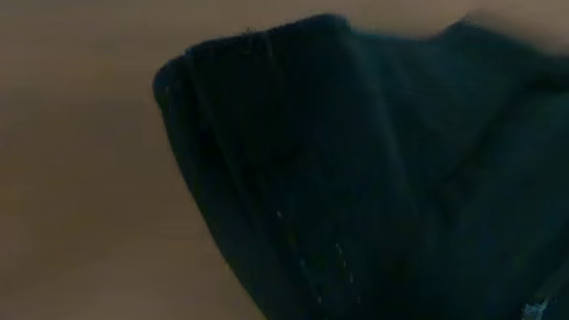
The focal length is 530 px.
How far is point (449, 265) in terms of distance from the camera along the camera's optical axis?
27.4 centimetres

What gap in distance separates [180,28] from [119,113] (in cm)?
7.1

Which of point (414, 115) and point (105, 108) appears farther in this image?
point (105, 108)

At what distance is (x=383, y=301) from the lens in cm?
27.4

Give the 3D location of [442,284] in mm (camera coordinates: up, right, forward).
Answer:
(-64, 81, 271)

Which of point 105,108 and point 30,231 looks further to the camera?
point 105,108

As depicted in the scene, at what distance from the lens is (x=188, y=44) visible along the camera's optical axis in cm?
35.4

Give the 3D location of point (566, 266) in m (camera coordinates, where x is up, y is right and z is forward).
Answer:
(-0.054, 0.142, 0.261)

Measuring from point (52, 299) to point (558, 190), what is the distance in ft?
0.914

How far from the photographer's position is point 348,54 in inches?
12.75

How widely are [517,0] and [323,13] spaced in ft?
0.418

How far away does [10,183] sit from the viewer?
1.086ft

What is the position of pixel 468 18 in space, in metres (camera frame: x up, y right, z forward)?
(0.091, 0.119, 0.328)

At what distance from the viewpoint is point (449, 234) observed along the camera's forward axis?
0.919 ft

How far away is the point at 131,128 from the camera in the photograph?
334 millimetres

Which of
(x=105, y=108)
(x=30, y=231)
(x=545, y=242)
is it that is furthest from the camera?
(x=105, y=108)

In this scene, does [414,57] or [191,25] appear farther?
[191,25]

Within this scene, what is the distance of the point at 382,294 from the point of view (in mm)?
275

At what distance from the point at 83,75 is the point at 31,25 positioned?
67mm

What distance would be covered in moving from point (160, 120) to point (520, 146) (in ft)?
0.705

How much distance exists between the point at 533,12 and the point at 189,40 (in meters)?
0.226

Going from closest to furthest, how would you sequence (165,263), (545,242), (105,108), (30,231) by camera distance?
1. (545,242)
2. (165,263)
3. (30,231)
4. (105,108)

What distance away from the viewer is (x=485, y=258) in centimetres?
27.1
